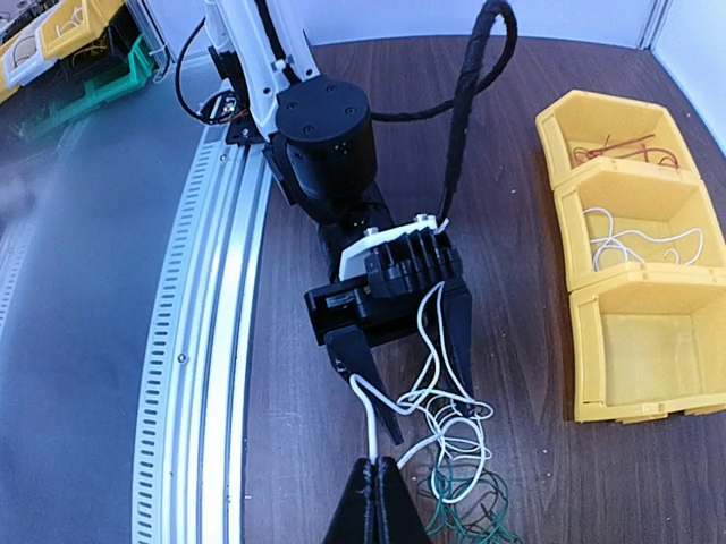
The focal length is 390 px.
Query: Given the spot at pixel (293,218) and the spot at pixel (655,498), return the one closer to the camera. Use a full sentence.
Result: Looking at the spot at pixel (293,218) and the spot at pixel (655,498), what sits nearer the lens is the spot at pixel (655,498).
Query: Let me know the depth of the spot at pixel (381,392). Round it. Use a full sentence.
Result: The z-distance from the camera to the spot at pixel (381,392) is 21 centimeters.
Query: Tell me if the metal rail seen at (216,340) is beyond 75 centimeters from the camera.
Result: No.
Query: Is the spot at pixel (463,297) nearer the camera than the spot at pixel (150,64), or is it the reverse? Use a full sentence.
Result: In the comparison between the spot at pixel (463,297) and the spot at pixel (150,64), the closer to the camera is the spot at pixel (463,297).
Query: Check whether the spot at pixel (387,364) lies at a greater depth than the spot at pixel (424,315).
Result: Yes.
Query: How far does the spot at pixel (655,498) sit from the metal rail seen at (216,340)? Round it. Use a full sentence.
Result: A string stretched from the metal rail seen at (216,340) to the spot at pixel (655,498) would measure 47 centimeters.
